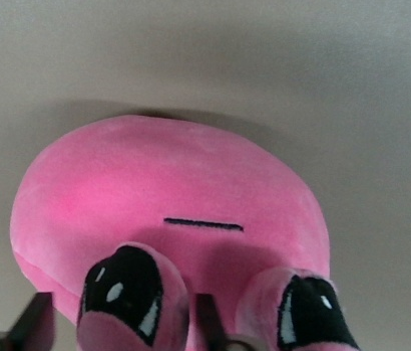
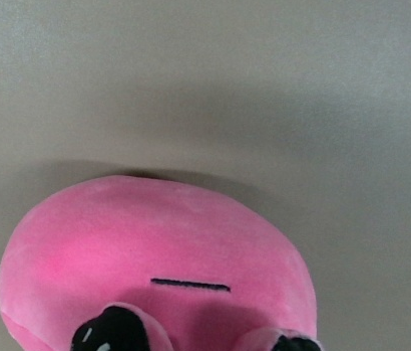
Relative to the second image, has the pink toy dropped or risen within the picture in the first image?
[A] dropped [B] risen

[B] risen

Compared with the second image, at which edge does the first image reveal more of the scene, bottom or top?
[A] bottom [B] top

[A] bottom

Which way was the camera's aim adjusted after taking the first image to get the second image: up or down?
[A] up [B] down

[A] up

